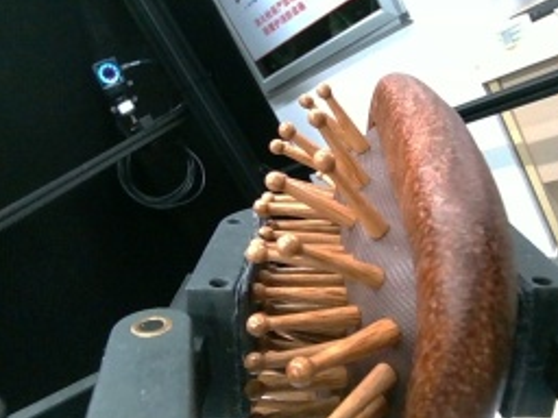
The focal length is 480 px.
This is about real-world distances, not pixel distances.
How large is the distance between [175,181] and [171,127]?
0.571 ft

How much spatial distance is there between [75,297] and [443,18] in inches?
48.69

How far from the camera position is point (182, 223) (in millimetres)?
1548

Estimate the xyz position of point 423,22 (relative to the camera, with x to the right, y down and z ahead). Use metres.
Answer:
(0.393, -0.503, 1.252)

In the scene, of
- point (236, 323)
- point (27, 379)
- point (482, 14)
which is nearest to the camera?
point (236, 323)

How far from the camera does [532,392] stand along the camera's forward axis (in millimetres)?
78

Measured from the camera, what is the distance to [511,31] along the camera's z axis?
3.810 ft

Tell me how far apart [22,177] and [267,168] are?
694 mm

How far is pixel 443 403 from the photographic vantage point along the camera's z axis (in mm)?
61

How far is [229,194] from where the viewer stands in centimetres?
165.2

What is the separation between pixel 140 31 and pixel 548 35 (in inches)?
45.50

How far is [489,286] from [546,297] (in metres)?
0.020

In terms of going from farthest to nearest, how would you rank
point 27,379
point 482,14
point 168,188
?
point 168,188 → point 482,14 → point 27,379

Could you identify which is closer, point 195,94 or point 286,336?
point 286,336

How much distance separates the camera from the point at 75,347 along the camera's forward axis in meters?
1.312

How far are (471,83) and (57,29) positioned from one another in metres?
1.156

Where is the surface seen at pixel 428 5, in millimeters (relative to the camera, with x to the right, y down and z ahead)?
(395, -538, 1223)

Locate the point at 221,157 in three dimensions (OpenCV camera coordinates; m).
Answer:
(-0.183, -0.166, 1.568)

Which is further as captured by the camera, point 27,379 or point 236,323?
point 27,379

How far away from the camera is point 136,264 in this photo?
1.444m

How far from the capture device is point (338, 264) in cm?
8.6

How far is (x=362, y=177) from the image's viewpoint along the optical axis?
0.096 metres
